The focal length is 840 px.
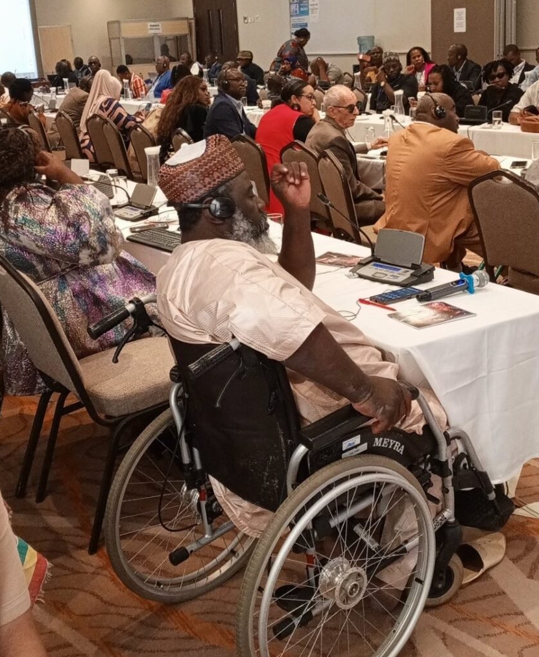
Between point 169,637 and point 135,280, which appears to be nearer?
point 169,637

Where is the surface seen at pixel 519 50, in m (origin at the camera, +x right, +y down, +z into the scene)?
(3.16, -3.52, 10.60)

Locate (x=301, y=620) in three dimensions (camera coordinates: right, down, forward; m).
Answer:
(0.07, 0.65, 1.88)

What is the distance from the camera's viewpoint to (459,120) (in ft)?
19.3

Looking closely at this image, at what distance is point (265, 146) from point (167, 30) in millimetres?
12230

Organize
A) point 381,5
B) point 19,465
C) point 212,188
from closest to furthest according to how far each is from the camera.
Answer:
point 212,188 → point 19,465 → point 381,5

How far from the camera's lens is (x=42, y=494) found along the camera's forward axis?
2.83 metres

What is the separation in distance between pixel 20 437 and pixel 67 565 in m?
0.99

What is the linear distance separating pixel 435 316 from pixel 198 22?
1600 cm

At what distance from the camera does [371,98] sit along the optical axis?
322 inches

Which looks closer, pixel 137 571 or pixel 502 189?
pixel 137 571

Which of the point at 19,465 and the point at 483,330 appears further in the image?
the point at 19,465

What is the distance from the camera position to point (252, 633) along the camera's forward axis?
1.69m

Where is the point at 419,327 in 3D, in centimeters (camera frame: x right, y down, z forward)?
(37, 0, 208)

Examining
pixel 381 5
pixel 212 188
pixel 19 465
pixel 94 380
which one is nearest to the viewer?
pixel 212 188

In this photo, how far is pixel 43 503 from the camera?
2815mm

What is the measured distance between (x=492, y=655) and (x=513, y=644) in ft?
0.22

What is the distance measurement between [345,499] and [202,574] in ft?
1.98

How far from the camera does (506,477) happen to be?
2.16m

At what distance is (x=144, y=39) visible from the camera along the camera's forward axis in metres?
16.8

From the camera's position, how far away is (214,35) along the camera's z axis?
16.4m

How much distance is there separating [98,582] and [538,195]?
2001 mm

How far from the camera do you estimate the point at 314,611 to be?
188 cm
